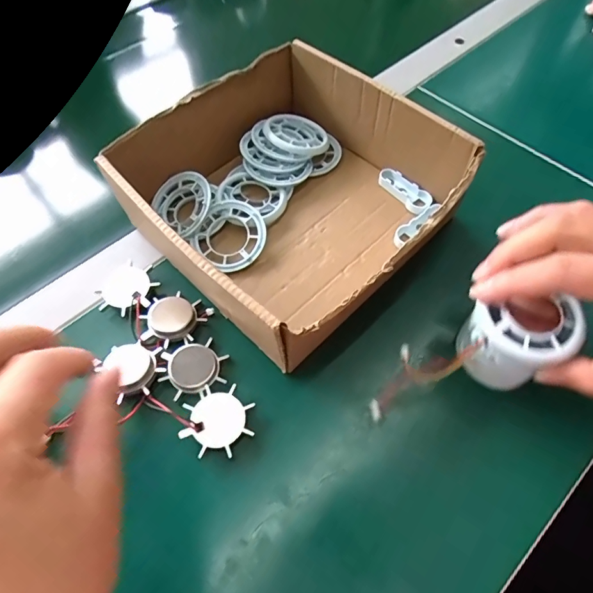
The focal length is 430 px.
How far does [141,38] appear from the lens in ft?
3.27

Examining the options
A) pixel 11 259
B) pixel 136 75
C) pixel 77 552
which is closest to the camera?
pixel 77 552

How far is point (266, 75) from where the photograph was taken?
361mm

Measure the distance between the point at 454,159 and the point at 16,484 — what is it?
306 millimetres

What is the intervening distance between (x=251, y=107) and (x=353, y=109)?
0.289 feet

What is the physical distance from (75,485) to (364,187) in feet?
0.97

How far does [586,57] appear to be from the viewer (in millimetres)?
485

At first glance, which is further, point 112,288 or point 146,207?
point 112,288

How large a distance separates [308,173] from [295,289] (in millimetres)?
109

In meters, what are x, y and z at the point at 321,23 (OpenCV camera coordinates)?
(0.052, -0.578, 0.911)

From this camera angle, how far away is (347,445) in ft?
0.88

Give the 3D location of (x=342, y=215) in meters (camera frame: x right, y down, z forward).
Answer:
(0.038, -0.066, 0.350)

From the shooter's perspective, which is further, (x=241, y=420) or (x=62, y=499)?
(x=241, y=420)

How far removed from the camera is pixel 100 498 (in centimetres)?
16.3

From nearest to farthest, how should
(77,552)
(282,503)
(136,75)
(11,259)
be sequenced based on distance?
(77,552), (282,503), (11,259), (136,75)

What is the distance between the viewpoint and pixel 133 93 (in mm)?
1115

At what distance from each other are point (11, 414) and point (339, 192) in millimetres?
283

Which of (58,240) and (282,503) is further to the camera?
(58,240)

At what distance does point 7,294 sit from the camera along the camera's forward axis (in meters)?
0.33

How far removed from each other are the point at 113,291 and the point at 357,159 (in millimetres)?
230

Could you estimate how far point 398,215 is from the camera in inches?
13.85

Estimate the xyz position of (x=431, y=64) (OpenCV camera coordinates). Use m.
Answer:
(0.162, -0.279, 0.518)

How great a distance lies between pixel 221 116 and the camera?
35.8 centimetres
